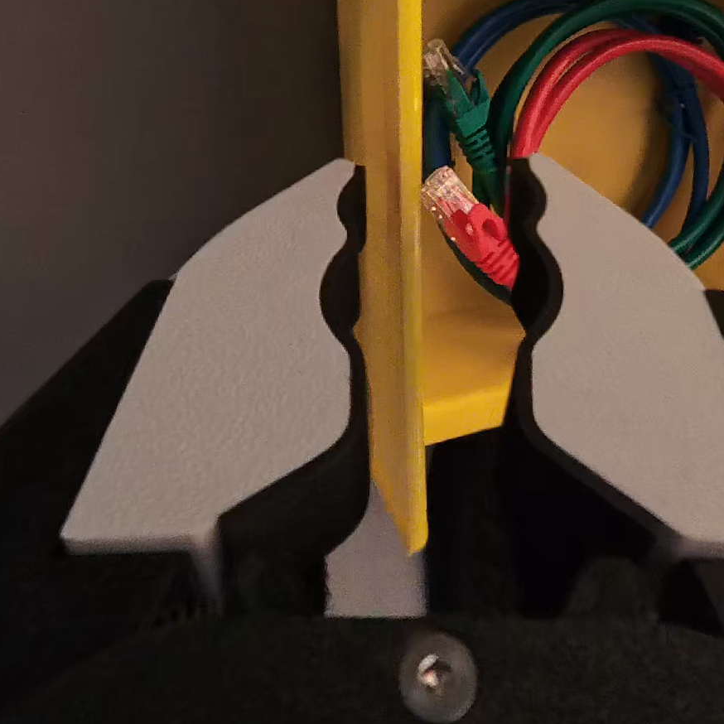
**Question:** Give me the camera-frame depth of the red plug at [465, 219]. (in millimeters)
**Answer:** 189 millimeters from the camera.

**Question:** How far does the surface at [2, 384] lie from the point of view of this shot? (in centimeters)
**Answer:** Roughly 23.1 centimeters from the viewpoint.

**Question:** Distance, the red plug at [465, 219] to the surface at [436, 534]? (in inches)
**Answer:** They're about 6.2 inches apart.

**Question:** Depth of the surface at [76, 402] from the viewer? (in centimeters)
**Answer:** It's roughly 8.3 centimeters from the lens.

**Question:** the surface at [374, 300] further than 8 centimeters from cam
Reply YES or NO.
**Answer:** YES

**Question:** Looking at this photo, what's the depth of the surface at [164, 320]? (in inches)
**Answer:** 3.6 inches or so.

